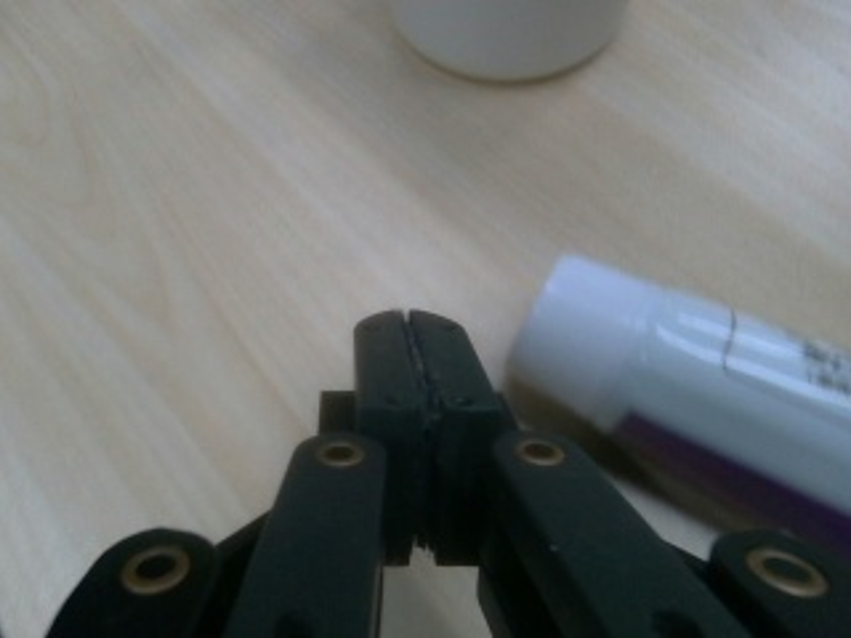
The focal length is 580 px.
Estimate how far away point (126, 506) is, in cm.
12.3
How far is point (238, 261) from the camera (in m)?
0.146
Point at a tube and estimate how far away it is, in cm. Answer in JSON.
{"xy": [759, 413], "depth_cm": 9.6}
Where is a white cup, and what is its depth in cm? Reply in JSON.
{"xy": [506, 41], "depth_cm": 14.7}
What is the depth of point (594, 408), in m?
0.109
